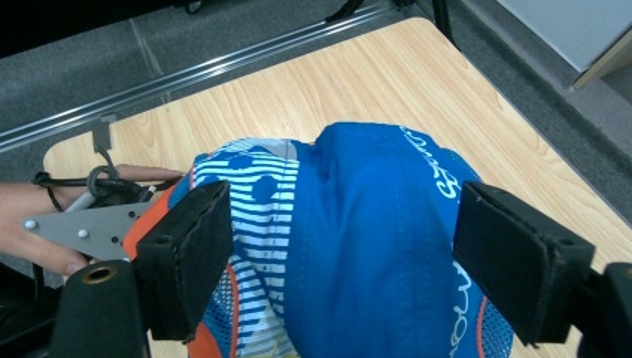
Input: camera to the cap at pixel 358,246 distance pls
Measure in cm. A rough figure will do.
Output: The camera is 10 cm from the cap at pixel 358,246.
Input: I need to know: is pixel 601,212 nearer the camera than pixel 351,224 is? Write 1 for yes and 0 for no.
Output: 0
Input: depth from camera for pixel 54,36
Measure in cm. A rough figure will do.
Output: That's 117 cm.
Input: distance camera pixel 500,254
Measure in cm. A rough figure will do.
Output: I'd say 7 cm.
